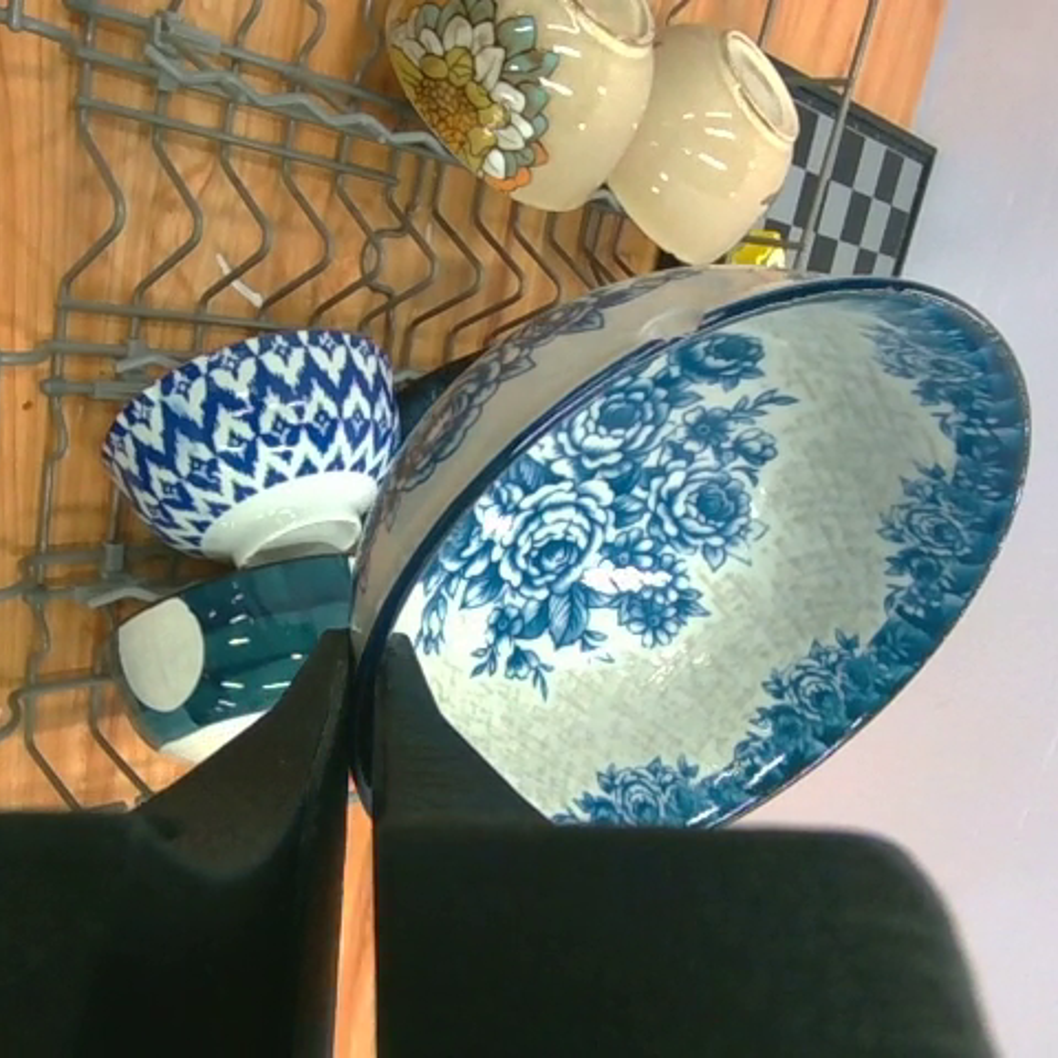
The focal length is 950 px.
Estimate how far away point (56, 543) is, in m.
0.379
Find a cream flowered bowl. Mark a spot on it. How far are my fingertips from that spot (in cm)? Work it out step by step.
Where the fingertips would meet: at (366, 648), depth ~ 14.9 cm
Cream flowered bowl: at (521, 71), depth ~ 34.3 cm
Forward = object depth - fingertip depth = 34.3 - 14.9 = 19.4 cm
Right of the fingertips ~ 4.8 cm
Down from the fingertips ~ -18.4 cm
Straight-line distance = sqrt(forward**2 + right**2 + down**2) = sqrt(19.4**2 + 4.8**2 + (-18.4)**2) = 27.2 cm
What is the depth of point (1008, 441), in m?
0.148
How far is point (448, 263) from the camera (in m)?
0.471
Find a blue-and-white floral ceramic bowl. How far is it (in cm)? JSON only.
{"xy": [697, 505], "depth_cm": 18.7}
